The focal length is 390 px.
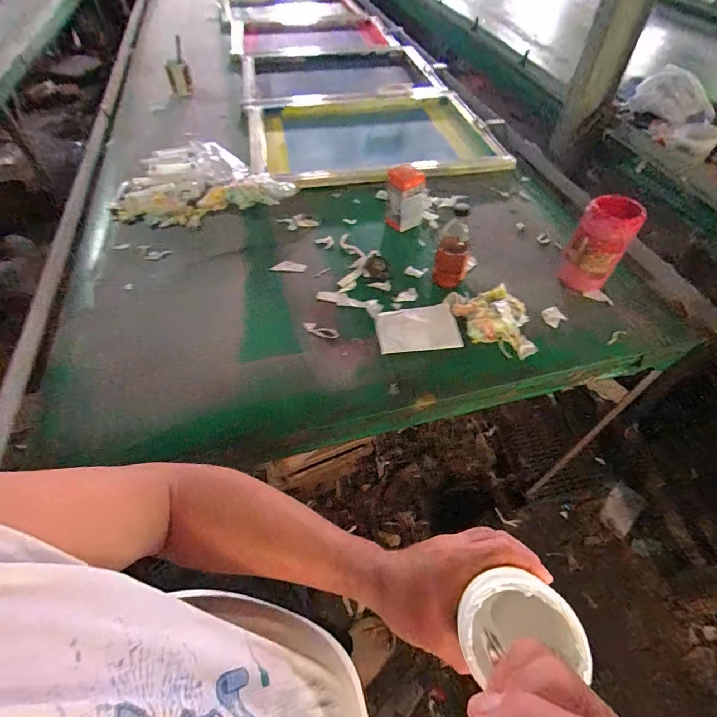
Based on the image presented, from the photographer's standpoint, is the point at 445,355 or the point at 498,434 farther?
the point at 498,434

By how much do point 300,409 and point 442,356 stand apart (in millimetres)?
273

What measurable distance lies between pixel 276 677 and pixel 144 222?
0.97 meters

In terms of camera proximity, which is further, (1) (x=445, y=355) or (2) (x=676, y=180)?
(2) (x=676, y=180)

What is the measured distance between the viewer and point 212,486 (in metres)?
0.40

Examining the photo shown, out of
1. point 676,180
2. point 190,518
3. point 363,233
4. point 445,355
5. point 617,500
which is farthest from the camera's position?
point 617,500

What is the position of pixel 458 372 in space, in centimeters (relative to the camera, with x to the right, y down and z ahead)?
(17.8, 2.4, 69.8)

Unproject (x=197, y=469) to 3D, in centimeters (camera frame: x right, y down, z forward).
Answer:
(-16.8, 11.5, 40.6)

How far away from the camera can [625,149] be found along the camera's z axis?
4.584ft

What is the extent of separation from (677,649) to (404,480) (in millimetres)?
934

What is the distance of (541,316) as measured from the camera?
778mm

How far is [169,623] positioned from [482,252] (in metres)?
0.89

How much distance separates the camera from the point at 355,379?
0.70m

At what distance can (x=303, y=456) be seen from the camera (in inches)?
48.12

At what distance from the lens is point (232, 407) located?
68.3 centimetres

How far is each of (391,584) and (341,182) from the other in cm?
97.6

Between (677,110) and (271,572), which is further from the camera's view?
(677,110)

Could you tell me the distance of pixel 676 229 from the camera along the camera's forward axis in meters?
1.24

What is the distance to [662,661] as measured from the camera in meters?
1.18

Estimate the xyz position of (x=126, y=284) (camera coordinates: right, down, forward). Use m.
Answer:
(-0.491, -0.157, 0.824)

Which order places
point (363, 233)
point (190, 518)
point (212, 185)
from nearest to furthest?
1. point (190, 518)
2. point (363, 233)
3. point (212, 185)

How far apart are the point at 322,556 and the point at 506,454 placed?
4.347ft

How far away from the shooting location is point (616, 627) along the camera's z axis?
126.1 cm
